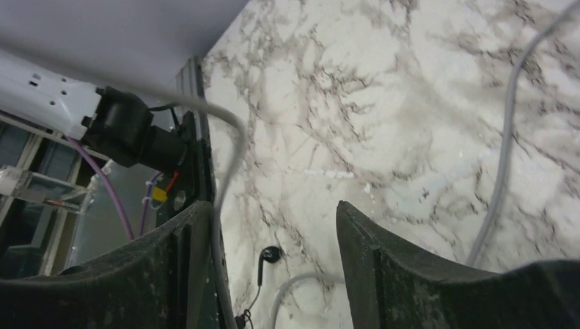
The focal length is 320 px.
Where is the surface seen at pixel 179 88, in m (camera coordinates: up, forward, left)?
(0.160, 0.667, 0.234)

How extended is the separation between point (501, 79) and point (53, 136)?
2775 mm

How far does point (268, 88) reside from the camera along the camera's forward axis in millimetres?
415

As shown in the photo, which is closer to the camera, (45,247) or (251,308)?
(251,308)

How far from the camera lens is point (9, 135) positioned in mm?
2093

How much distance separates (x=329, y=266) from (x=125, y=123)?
32.7 cm

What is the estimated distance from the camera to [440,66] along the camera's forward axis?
246mm

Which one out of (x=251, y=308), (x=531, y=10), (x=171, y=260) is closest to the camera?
(x=171, y=260)

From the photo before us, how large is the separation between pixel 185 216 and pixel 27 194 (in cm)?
83.8

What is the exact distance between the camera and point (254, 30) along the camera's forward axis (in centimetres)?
51.7

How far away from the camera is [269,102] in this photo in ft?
1.314

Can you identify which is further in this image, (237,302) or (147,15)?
(147,15)

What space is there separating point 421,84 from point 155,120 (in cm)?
54.9

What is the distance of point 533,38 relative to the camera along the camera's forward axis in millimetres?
204

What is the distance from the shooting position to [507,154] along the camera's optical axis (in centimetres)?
19.0

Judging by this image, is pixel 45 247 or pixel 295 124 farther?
pixel 45 247

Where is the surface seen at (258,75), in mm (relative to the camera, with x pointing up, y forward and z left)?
(126, 449, 45)

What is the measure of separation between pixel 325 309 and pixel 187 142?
35.8 cm

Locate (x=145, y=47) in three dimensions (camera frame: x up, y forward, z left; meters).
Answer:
(0.243, 0.653, 0.300)

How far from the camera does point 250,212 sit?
0.342 m

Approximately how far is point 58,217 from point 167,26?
76.16 inches

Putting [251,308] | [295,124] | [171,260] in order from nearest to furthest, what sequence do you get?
[171,260], [251,308], [295,124]

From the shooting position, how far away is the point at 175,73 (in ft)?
2.342
